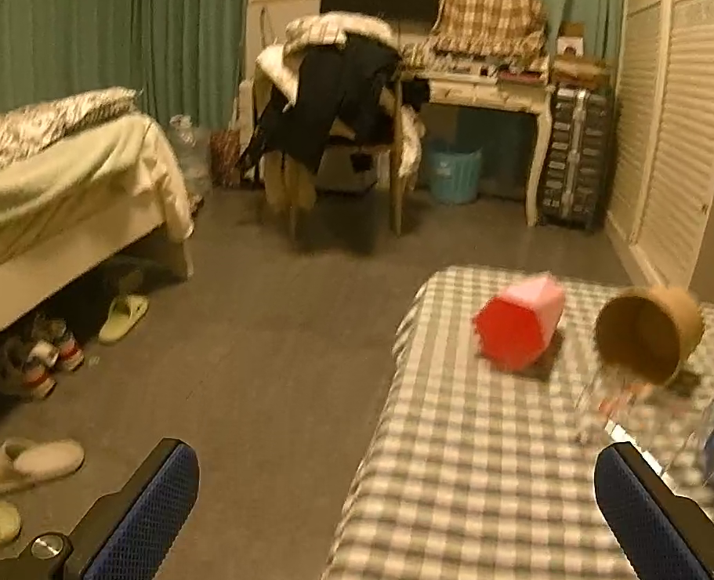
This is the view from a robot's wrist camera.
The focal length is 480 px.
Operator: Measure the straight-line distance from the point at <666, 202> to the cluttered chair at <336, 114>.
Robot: 1.24 meters.
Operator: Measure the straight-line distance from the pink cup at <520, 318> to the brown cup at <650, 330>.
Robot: 0.13 meters.
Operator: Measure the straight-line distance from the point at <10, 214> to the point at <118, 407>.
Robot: 0.53 meters.
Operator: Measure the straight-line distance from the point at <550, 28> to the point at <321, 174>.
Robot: 1.50 meters.
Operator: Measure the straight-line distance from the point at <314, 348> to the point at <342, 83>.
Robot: 0.87 meters.
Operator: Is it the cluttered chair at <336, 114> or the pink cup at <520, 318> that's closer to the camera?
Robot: The pink cup.
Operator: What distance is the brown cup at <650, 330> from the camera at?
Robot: 0.37 meters.
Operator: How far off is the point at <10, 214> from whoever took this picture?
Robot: 0.87 meters.
